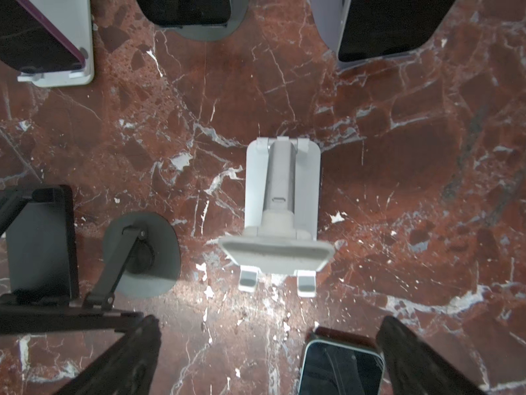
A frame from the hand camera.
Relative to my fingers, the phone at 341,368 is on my right.
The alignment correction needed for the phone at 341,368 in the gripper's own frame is 7 cm right and 14 cm down.
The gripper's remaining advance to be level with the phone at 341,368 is 6 cm.
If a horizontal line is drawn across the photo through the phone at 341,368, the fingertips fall above it.
